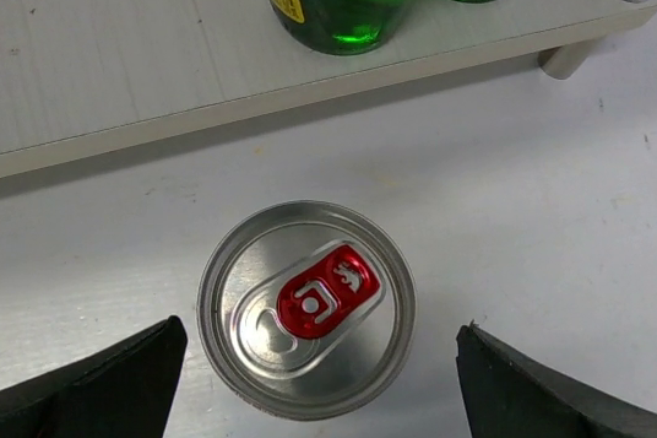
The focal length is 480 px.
- How far must the end effector move forward until its tips are level with the green bottle located at [341, 16]? [centimetres] A rough figure will do.
- I'd say 11 cm.
- How close are the fingertips to the can, distance-wise? [centimetres] A rough figure will do.
- Roughly 4 cm.
